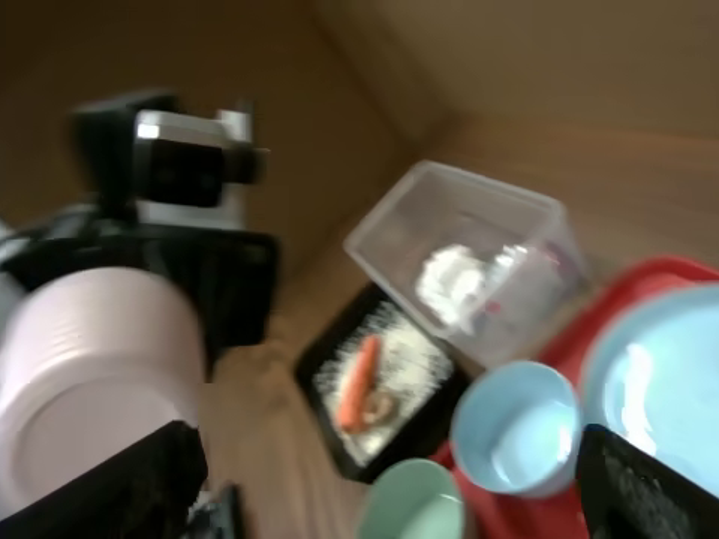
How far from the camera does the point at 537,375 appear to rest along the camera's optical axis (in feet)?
1.445

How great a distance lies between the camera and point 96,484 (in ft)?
0.222

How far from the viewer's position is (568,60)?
1.986 ft

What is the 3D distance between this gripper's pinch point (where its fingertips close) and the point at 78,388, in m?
0.122

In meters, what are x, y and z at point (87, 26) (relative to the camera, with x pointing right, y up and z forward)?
(-0.439, 0.394, 0.803)

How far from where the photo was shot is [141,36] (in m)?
0.829

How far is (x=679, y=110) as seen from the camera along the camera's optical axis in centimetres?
52.4

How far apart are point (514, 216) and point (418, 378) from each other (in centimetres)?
23.2

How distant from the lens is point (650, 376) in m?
0.397

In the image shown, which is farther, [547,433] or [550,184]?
[550,184]

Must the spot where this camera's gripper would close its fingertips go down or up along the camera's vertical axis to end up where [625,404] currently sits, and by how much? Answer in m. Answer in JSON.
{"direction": "down", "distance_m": 0.080}

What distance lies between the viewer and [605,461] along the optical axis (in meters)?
0.080

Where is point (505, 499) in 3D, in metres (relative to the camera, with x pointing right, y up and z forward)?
(0.129, -0.203, 0.420)

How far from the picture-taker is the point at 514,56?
0.689 meters

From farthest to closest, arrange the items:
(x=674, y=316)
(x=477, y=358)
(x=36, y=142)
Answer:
(x=36, y=142), (x=477, y=358), (x=674, y=316)

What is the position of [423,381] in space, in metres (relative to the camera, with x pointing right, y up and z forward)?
(0.078, -0.135, 0.584)

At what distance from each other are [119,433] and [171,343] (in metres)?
0.037

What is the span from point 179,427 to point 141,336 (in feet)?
0.353

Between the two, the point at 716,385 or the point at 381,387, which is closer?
the point at 716,385

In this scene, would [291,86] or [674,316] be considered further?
[291,86]

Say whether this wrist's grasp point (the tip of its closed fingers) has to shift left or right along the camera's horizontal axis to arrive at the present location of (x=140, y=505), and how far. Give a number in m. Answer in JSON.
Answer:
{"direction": "left", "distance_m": 0.038}

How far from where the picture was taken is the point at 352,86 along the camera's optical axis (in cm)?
96.2

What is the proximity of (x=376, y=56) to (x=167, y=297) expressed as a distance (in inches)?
33.96

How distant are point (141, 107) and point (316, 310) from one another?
0.608 m

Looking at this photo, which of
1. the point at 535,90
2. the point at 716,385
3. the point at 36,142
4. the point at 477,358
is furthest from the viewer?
the point at 36,142

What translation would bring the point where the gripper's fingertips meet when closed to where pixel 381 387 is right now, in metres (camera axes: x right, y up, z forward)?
(0.024, -0.117, 0.533)

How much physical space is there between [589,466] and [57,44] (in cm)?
97.4
